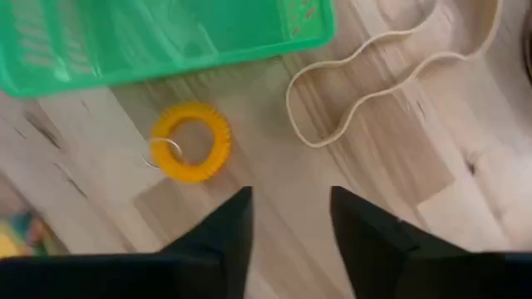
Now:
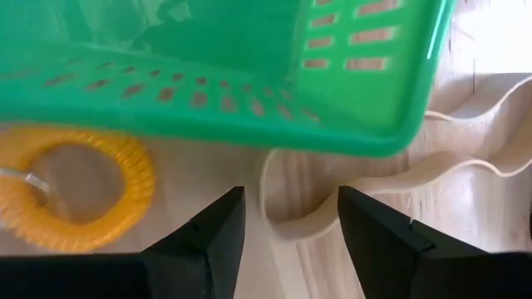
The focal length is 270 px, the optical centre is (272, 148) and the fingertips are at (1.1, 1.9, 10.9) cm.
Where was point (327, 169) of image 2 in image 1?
[334, 100]
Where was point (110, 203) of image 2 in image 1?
[209, 150]
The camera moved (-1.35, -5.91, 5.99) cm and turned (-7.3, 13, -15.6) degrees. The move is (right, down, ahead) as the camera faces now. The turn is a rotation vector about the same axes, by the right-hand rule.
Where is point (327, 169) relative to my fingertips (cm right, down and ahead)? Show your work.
Same point in image 1: (334, 100)
Lens distortion: small
Corrected for the turn = (334, 100) rotated by (7.3, -13, 15.6) degrees = (288, 76)
Shift in y = 76 − 169 = -93 px
Pixels from centre = 76 − 148 = -72 px
Depth = (focal length × move down − pixels from centre × move ahead) / shift = (270 × (-5.91) − (-72) × 5.99) / (-93) = (-1595.7 − (-431.28)) / (-93) = -1164.42 / (-93) = 12.5 cm
Right of the camera = (x − centre x) × depth / focal length = (327 − 272) × 12.5 / 270 = 2.5 cm
Down from the camera = (y − centre y) × depth / focal length = (169 − 148) × 12.5 / 270 = 1.0 cm
From the fingertips = (right, down, depth) − fingertips = (2.5, 1.0, 12.5) − (1.1, 1.9, 10.9) = (1.4, -0.9, 1.6) cm
Between the fingers? no
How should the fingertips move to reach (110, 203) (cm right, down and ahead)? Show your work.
Same point in image 1: (209, 150)
Lens distortion: small
Corrected for the turn = (209, 150) rotated by (7.3, -13, 15.6) degrees = (146, 87)
Shift in y = 87 − 203 = -116 px
Pixels from centre = 87 − 148 = -61 px
Depth = (focal length × move down − pixels from centre × move ahead) / shift = (270 × (-5.91) − (-61) × 5.99) / (-116) = (-1595.7 − (-365.39)) / (-116) = -1230.31 / (-116) = 10.6 cm
Right of the camera = (x − centre x) × depth / focal length = (110 − 272) × 10.6 / 270 = -6.4 cm
Down from the camera = (y − centre y) × depth / focal length = (203 − 148) × 10.6 / 270 = 2.2 cm
From the fingertips = (right, down, depth) − fingertips = (-6.4, 2.2, 10.6) − (1.1, 1.9, 10.9) = (-7.5, 0.3, -0.3) cm
Between the fingers? no
